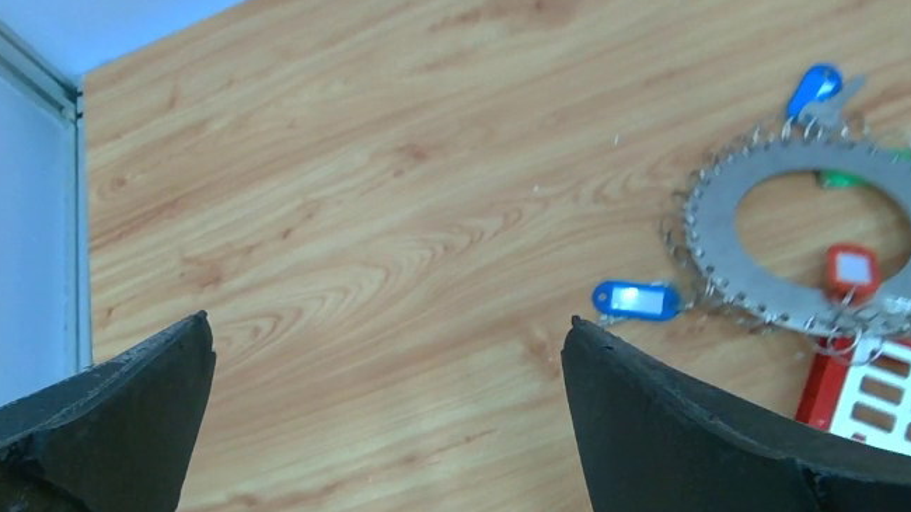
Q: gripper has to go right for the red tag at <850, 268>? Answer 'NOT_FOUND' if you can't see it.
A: yes
